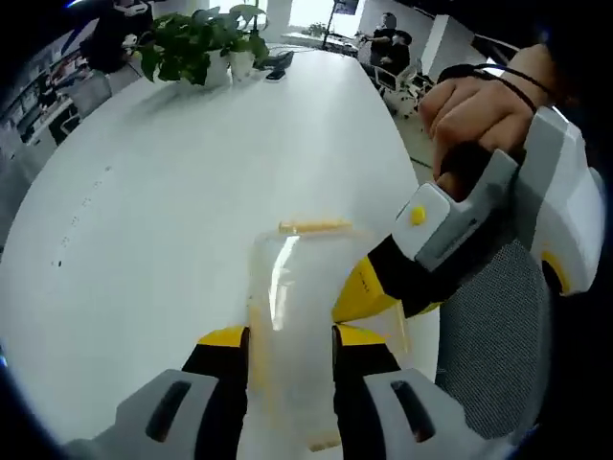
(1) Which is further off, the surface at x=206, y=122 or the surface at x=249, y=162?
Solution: surface at x=206, y=122
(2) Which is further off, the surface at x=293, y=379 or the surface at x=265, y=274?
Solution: surface at x=265, y=274
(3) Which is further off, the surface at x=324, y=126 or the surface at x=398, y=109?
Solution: surface at x=398, y=109
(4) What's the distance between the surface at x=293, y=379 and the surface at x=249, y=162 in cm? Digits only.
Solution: 28.7
